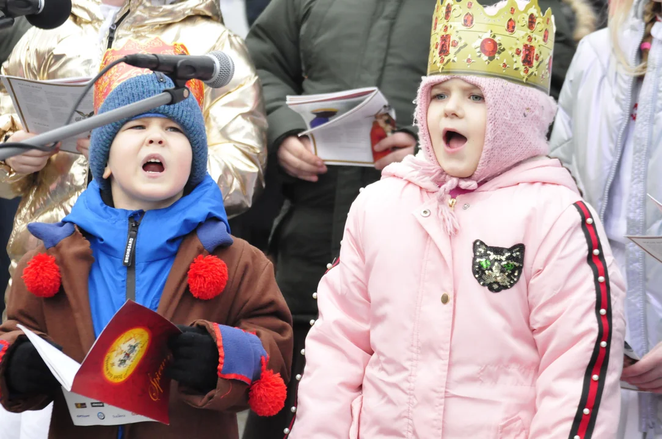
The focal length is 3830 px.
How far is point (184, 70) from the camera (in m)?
4.90
